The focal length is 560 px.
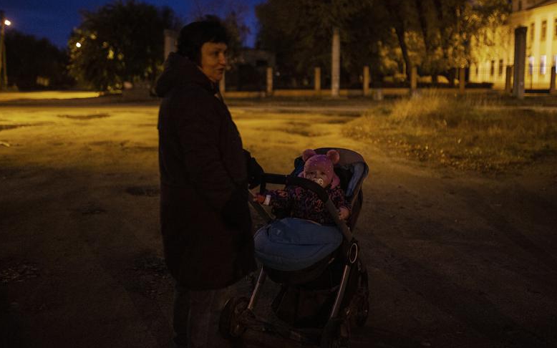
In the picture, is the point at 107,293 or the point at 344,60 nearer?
the point at 107,293

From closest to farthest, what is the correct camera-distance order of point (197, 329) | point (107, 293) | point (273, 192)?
1. point (197, 329)
2. point (273, 192)
3. point (107, 293)

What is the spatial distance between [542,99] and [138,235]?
86.0 ft

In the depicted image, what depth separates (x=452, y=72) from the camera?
36658mm

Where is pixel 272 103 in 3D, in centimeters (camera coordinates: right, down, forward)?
(-32, -376, 2968)

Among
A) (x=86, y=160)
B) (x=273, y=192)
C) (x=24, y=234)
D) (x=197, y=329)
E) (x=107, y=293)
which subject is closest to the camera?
(x=197, y=329)

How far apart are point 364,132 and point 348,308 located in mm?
11221

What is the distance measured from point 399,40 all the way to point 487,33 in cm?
566

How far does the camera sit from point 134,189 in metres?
8.03

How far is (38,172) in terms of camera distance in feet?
30.8

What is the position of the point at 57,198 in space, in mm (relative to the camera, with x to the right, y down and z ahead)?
(-2932, 327, 7460)

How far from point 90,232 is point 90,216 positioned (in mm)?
680

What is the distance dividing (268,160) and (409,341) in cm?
724

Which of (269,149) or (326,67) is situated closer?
(269,149)

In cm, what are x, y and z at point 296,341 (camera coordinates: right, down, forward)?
(11, 104, 348)

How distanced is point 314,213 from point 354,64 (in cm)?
3607

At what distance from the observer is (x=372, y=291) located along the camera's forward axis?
444cm

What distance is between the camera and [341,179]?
12.5 ft

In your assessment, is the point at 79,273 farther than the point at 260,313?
Yes

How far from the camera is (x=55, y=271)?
483 centimetres

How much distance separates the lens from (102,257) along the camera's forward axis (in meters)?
5.20

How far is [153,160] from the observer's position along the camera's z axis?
34.9 feet

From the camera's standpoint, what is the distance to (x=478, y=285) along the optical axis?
4.55 m
